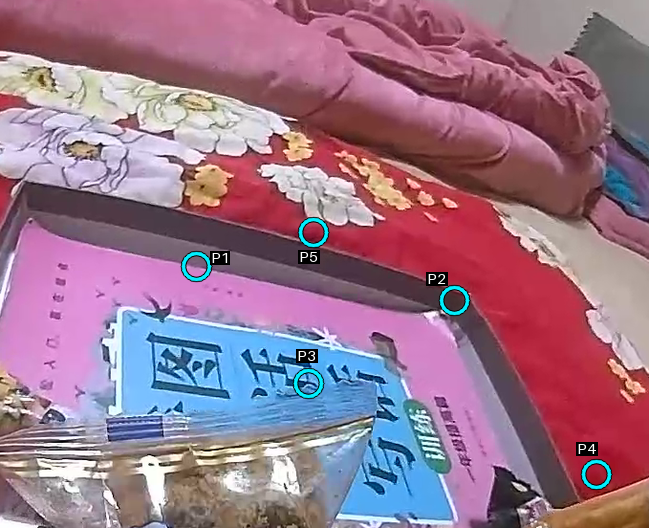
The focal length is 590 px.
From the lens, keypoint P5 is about 421 millimeters away.
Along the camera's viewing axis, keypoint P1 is 339 millimeters out.
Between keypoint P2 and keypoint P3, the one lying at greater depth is keypoint P2.
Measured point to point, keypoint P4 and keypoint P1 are 298 millimeters apart.
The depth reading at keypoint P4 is 357 millimeters.
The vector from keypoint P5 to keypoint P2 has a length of 110 millimeters.
